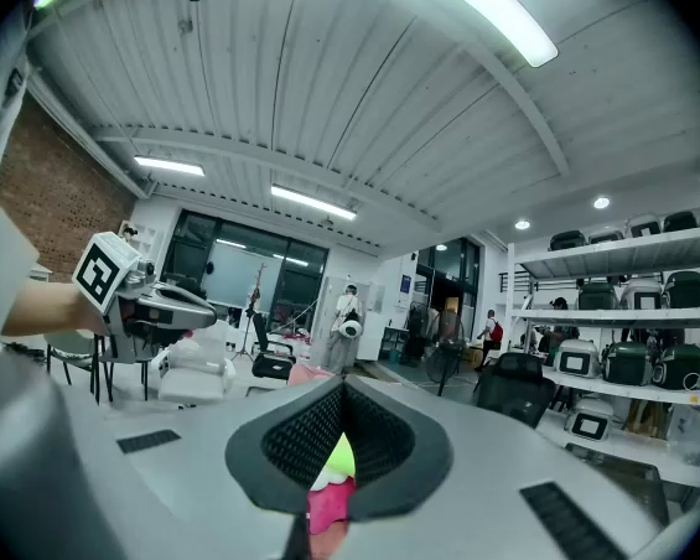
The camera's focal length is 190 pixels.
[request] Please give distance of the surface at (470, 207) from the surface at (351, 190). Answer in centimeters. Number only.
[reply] 166
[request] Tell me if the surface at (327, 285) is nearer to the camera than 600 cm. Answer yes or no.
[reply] yes
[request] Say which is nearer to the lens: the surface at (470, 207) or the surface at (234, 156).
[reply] surface at (234, 156)
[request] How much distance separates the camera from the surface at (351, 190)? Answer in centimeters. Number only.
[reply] 228
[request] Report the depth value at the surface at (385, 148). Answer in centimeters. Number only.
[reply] 171
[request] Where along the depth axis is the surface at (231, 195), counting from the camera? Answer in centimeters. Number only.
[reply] 316
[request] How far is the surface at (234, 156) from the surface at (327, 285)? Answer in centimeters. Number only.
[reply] 261
